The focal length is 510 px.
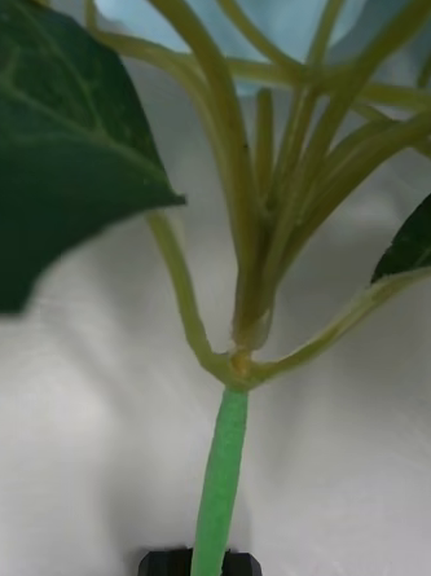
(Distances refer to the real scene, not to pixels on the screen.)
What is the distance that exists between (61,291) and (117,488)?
1.58 inches

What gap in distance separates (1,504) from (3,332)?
0.04m

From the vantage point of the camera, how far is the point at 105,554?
9.9 cm

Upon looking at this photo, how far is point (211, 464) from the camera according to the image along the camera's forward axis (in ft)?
0.32

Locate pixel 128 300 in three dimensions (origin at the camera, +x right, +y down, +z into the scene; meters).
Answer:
(-0.016, 0.002, 0.091)

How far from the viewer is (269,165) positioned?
8.5 cm

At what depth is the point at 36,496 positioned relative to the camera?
0.314 ft

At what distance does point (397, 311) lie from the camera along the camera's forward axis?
0.314ft

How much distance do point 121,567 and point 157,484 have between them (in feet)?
0.07

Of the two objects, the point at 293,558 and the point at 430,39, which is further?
the point at 293,558

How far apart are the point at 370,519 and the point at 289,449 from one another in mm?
24

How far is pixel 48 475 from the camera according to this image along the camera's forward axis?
0.10 m

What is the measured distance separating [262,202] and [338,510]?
0.212 ft

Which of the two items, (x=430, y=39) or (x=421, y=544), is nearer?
(x=430, y=39)

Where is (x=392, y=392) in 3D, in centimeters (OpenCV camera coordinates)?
(3.4, 2.1, 9.9)

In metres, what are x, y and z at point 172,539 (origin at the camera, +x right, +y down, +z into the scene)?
(-0.009, 0.051, 0.100)

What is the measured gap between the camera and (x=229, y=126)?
3.23 inches

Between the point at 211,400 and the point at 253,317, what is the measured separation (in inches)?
0.70

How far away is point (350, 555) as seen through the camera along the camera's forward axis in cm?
10.4

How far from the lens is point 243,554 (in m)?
0.10
